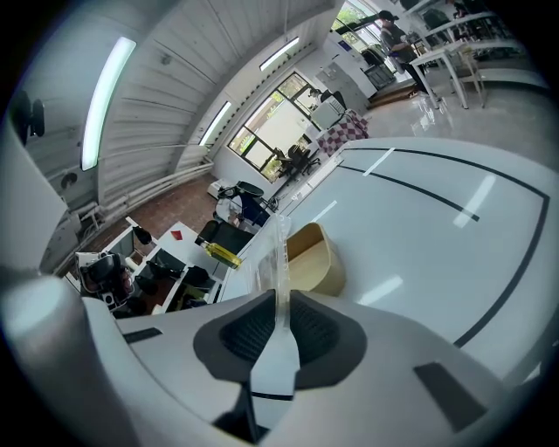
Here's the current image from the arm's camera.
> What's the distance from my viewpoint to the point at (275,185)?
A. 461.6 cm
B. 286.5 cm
A.
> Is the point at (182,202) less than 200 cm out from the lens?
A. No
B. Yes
A.
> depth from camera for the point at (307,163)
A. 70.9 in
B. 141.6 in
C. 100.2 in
B.
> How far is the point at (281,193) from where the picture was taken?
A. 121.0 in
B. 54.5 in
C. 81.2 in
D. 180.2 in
D.
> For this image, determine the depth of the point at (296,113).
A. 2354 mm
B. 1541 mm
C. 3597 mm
C.
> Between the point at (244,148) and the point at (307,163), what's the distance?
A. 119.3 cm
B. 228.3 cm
B.
